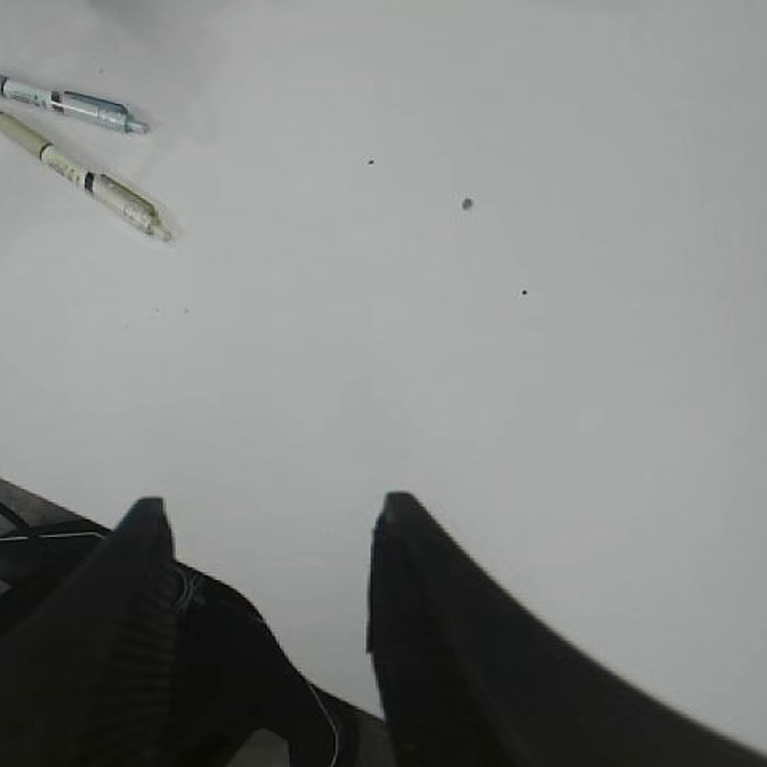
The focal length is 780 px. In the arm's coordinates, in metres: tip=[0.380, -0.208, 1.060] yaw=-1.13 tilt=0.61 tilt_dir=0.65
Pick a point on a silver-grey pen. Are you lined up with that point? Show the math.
Silver-grey pen: pixel (106, 112)
Spot straight below the gripper: (335, 497)
Gap right in the image ≈ -0.132 m
Gap up in the image ≈ 0.225 m
Image right, in the arm's axes = (cos(yaw), sin(yaw)) = (cos(-1.13), sin(-1.13)) = (0.427, -0.904)
Image up, in the arm's axes = (-sin(yaw), cos(yaw)) = (0.904, 0.427)
Move = gap right · image right + gap up · image up = -0.132 · (0.427, -0.904) + 0.225 · (0.904, 0.427) = (0.147, 0.215) m
Target = tip + move = (0.380, -0.208) + (0.147, 0.215) = (0.527, 0.007) m
Length of the move = √(0.147² + 0.215²) = 0.260 m
Lined up (within 0.02 m)? 0.260 ≥ 0.02, so no
